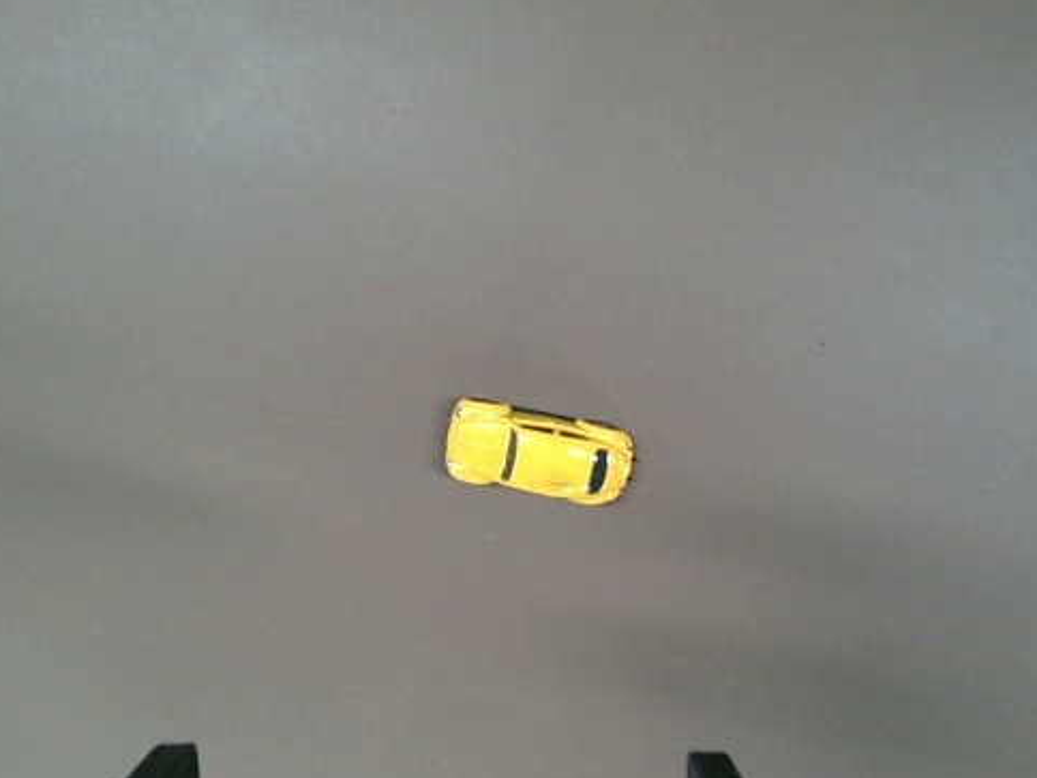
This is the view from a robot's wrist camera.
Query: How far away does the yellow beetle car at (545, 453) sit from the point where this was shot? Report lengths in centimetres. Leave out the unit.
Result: 45.2
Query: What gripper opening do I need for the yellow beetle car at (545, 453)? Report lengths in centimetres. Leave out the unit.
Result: 4.4
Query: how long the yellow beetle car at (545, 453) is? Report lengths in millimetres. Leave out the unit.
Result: 104
